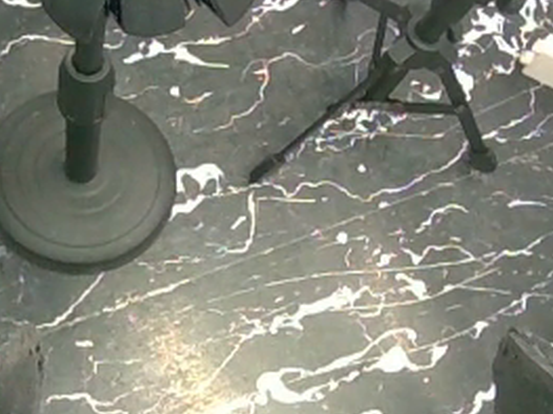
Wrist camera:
**How much distance separates the camera from pixel <392, 213>?**
52.2 cm

**Distance, pixel <171, 398> to pixel <221, 38>?**
22.8 cm

**Range to pixel <221, 38>?**
53.2 cm

**From the camera, how far is pixel <400, 249>?**
51.6 cm

**what is distance of pixel <511, 11> to the camera**
40.4 cm

**How far off is pixel <171, 398> from whoever took this picture?**
45.5 cm

